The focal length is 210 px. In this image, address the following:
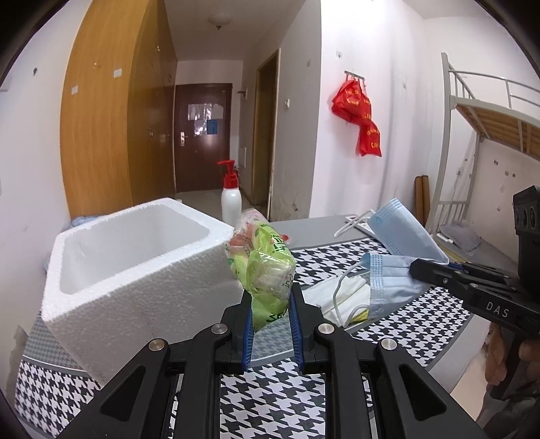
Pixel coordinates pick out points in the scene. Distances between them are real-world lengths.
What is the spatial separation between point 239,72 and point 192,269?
4152mm

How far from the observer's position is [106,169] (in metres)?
1.00

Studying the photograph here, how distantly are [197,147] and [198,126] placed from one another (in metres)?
0.39

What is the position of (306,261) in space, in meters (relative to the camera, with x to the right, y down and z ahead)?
(0.074, 0.057, 0.435)

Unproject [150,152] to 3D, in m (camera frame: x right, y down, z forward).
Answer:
(-1.169, -0.801, 1.648)

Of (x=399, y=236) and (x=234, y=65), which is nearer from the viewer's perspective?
(x=399, y=236)

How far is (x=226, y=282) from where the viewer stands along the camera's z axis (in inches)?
7.04

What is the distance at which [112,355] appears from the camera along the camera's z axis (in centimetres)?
10.0

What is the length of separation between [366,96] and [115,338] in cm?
182.9

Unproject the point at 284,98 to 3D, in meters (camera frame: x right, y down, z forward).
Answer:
(0.123, -1.291, 1.654)

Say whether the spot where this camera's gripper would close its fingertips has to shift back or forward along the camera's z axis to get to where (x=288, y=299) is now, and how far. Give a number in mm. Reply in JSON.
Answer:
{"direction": "back", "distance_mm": 20}

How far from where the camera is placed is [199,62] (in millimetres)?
2614

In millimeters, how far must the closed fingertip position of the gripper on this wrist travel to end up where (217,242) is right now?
60

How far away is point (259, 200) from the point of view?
2970mm

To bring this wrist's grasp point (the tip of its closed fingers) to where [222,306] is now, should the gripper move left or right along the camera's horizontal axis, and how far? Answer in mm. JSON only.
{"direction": "left", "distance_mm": 46}

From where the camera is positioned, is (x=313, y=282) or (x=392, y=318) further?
(x=313, y=282)

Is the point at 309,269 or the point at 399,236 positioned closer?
the point at 399,236

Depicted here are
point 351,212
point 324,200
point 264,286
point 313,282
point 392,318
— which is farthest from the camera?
point 351,212

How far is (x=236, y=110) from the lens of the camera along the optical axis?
3.28 meters

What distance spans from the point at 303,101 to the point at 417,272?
5.367 ft

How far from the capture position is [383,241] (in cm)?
18.8

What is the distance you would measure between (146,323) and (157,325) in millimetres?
10

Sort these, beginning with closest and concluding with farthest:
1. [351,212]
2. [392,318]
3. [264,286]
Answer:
[264,286], [392,318], [351,212]

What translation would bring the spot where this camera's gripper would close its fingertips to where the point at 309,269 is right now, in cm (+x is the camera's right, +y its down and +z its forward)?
(7.6, 3.4, 28.0)

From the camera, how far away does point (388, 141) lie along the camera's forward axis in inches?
59.33

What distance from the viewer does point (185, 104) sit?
2928 mm

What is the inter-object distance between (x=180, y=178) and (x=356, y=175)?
10.253 feet
